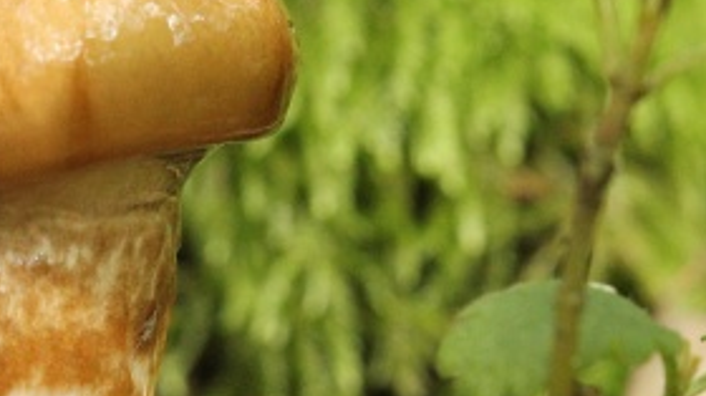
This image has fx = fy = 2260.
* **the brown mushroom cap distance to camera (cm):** 21.7
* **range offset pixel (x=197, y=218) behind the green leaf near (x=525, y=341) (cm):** 16.0
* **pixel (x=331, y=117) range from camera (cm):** 35.7
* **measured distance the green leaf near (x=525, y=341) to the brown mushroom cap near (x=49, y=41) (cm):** 5.4
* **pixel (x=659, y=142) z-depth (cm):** 38.5
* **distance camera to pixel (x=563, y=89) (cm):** 36.5
